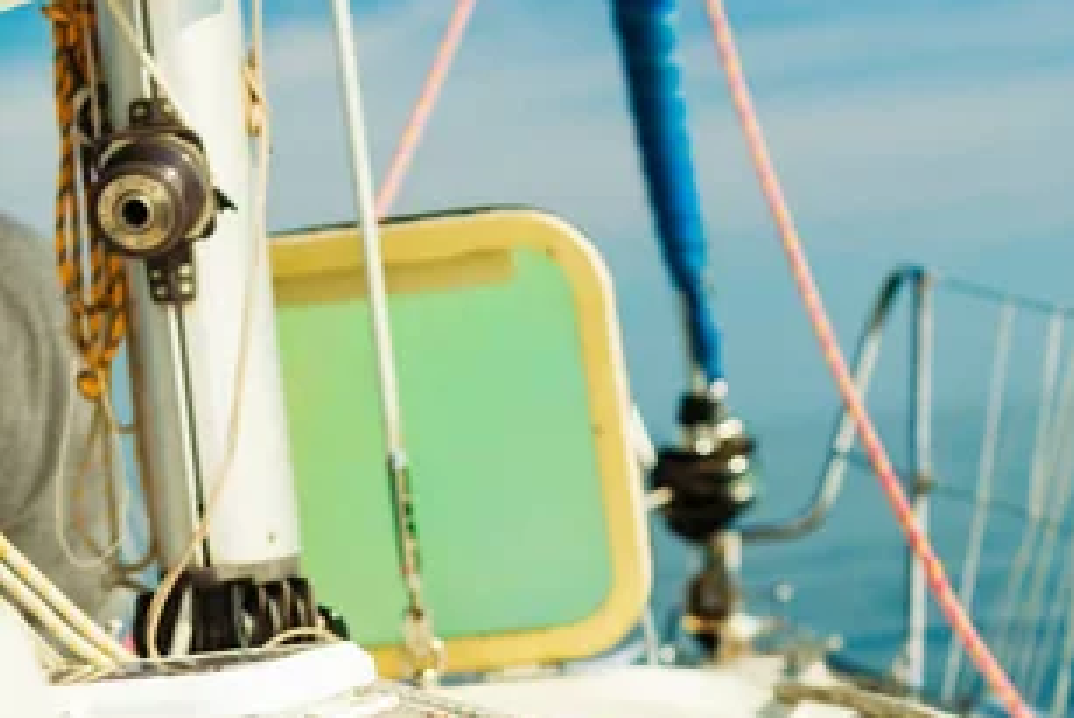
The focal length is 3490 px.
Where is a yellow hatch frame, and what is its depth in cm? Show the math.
Location: (603, 387)
Edge pixels: (428, 215), (617, 642)
Size in pixels = √((617 - 428)² + (642 - 215)²) = 467 px
Actual size ≈ 52.7 cm
Depth = focal length · actual size / size in pixels = 3490 · 52.7 / 467 = 393.8 cm
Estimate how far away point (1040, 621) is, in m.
5.276
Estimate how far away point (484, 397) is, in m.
3.959
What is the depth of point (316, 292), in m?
3.953
